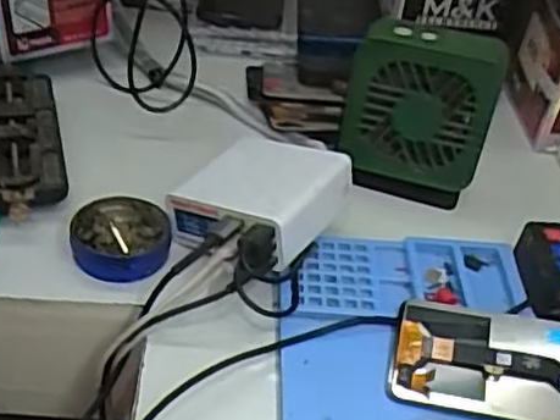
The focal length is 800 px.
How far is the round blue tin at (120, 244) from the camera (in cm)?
49.4
